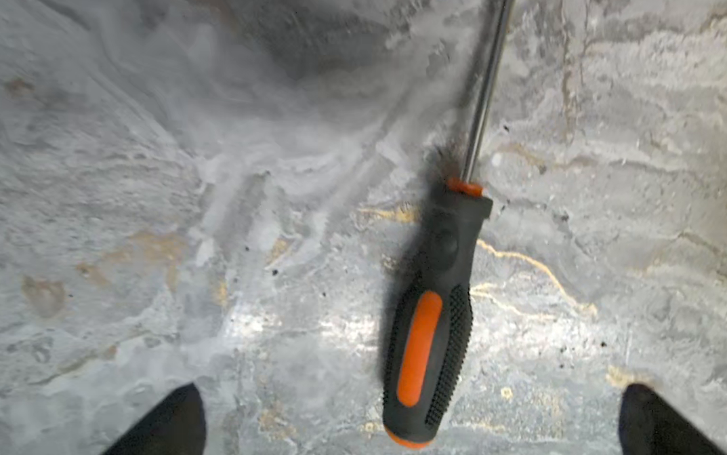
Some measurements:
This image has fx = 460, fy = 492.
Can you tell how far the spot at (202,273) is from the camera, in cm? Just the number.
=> 19.4
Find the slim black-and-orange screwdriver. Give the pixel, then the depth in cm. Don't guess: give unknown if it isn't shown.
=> (431,317), 17.3 cm
